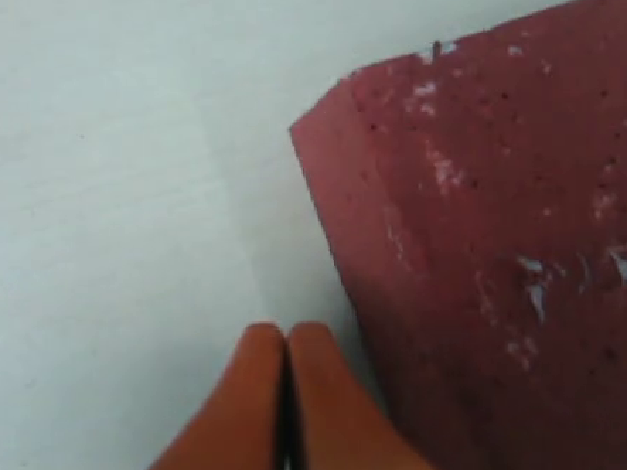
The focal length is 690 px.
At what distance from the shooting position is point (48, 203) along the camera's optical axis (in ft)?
0.506

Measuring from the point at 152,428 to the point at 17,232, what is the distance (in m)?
0.052

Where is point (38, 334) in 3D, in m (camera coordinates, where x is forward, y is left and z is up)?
(0.152, 0.060, -0.022)

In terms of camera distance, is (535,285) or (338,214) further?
(338,214)

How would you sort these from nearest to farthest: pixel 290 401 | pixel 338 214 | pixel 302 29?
pixel 290 401
pixel 338 214
pixel 302 29

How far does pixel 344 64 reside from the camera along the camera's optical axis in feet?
0.560

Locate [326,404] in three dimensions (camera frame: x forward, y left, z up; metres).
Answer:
(0.090, -0.002, -0.021)

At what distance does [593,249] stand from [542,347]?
0.056 ft

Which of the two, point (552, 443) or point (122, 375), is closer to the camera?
point (552, 443)

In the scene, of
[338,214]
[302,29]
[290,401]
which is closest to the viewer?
[290,401]

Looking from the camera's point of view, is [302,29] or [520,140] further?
[302,29]

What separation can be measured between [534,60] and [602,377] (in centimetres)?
4.9

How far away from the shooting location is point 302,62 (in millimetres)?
169

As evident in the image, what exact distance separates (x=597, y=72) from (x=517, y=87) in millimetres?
14

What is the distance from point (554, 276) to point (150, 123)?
0.096 metres

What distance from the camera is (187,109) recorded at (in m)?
0.162

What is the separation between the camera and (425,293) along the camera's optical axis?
4.24 inches

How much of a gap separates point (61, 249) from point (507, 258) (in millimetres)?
98

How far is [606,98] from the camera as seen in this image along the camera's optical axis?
4.45 inches

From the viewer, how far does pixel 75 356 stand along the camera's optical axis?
153 millimetres

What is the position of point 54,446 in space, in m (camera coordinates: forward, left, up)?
(0.151, 0.056, -0.045)

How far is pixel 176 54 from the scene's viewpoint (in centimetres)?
16.2

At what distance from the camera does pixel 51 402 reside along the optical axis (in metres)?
0.151
